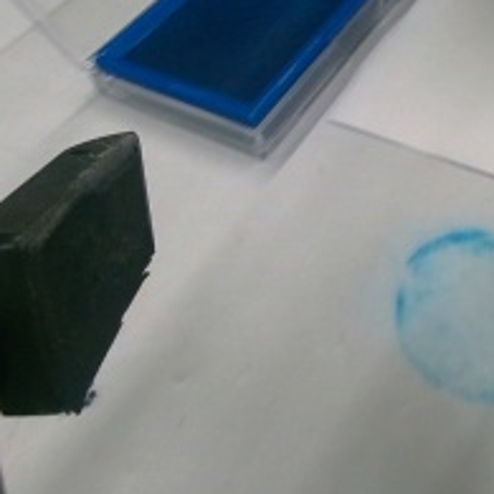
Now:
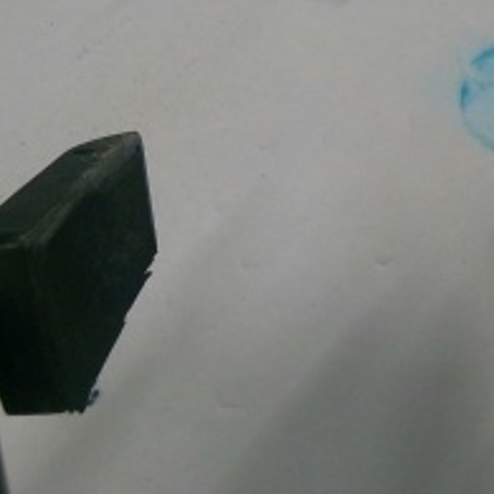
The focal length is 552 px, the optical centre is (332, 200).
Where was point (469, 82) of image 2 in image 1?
[406, 290]
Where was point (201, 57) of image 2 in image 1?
hidden
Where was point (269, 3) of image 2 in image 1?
[186, 180]
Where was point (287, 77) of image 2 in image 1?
[206, 281]
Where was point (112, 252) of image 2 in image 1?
on the gripper
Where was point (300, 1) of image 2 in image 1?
[219, 177]
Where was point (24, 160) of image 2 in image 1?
out of view
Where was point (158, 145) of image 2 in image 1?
hidden
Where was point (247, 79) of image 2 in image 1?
[161, 284]
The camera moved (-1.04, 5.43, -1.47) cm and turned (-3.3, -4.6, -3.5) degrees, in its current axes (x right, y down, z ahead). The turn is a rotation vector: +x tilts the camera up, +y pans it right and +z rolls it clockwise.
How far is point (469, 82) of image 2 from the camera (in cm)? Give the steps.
Same point in image 1: (406, 290)
Lens distortion: small
Corrected for the turn = (406, 290) rotated by (3.3, 4.6, 3.5) degrees = (446, 264)
Shift in y = 264 − 82 = 182 px
Pixels from centre = 264 − 200 = 64 px
Depth = (focal length × move down − pixels from centre × move ahead) ÷ shift = (552 × 5.43 − 64 × (-1.47)) ÷ 182 = (2997.36 − (-94.08)) ÷ 182 = 3091.44 ÷ 182 = 17.0 cm
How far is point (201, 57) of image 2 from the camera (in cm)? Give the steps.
Same point in image 1: hidden, so can't triangulate
Estimated depth ≈ 19.9 cm
